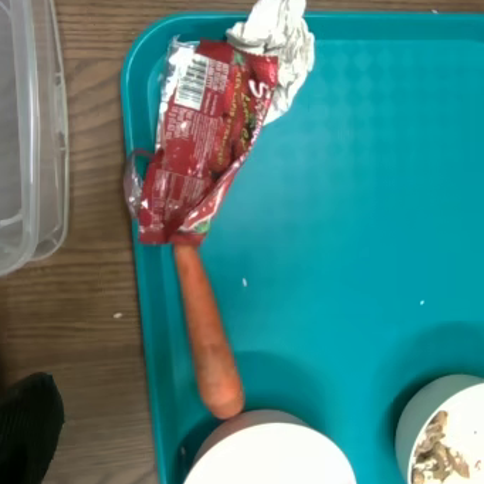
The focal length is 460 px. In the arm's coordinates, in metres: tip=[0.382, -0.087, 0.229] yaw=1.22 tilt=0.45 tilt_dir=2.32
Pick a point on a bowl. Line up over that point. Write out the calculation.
Bowl: at (266, 453)
Where the gripper would land: (208, 263)
Error right in the image ≈ 0.034 m
Error up in the image ≈ -0.120 m
Image right, in the arm's axes = (cos(yaw), sin(yaw)) = (cos(1.22), sin(1.22)) = (0.344, 0.939)
Image up, in the arm's axes = (-sin(yaw), cos(yaw)) = (-0.939, 0.344)
Move = error right · image right + error up · image up = 0.034 · (0.344, 0.939) + (-0.120) · (-0.939, 0.344) = (0.124, -0.009) m
Target = tip + move = (0.382, -0.087) + (0.124, -0.009) = (0.506, -0.096) m
Distance to move = √(0.124² + (-0.009)²) = 0.124 m
Lined up already (within 0.02 m)? 0.124 ≥ 0.02, so no
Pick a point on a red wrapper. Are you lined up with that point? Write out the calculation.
Red wrapper: at (212, 121)
Where the gripper would land: (208, 263)
Error right in the image ≈ 0.001 m
Error up in the image ≈ 0.094 m
Image right, in the arm's axes = (cos(yaw), sin(yaw)) = (cos(1.22), sin(1.22)) = (0.344, 0.939)
Image up, in the arm's axes = (-sin(yaw), cos(yaw)) = (-0.939, 0.344)
Move = error right · image right + error up · image up = 0.001 · (0.344, 0.939) + 0.094 · (-0.939, 0.344) = (-0.088, 0.033) m
Target = tip + move = (0.382, -0.087) + (-0.088, 0.033) = (0.294, -0.054) m
Distance to move = √((-0.088)² + 0.033²) = 0.094 m
Lined up (within 0.02 m)? 0.094 ≥ 0.02, so no
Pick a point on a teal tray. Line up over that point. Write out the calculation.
Teal tray: at (356, 233)
Where the gripper would land: (208, 263)
Error right in the image ≈ 0.109 m
Error up in the image ≈ 0.021 m
Image right, in the arm's axes = (cos(yaw), sin(yaw)) = (cos(1.22), sin(1.22)) = (0.344, 0.939)
Image up, in the arm's axes = (-sin(yaw), cos(yaw)) = (-0.939, 0.344)
Move = error right · image right + error up · image up = 0.109 · (0.344, 0.939) + 0.021 · (-0.939, 0.344) = (0.018, 0.110) m
Target = tip + move = (0.382, -0.087) + (0.018, 0.110) = (0.400, 0.023) m
Distance to move = √(0.018² + 0.110²) = 0.111 m
Lined up already (within 0.02 m)? 0.111 ≥ 0.02, so no
